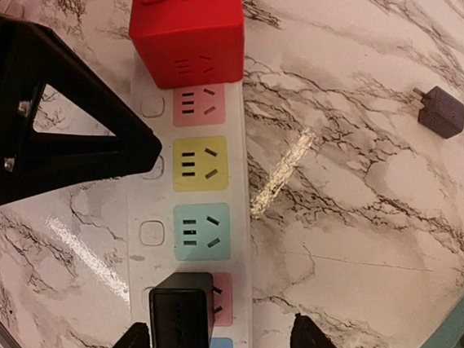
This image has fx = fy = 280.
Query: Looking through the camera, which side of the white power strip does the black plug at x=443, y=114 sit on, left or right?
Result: Right
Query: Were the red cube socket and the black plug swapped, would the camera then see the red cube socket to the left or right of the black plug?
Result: Right
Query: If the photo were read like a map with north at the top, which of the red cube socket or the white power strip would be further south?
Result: The white power strip
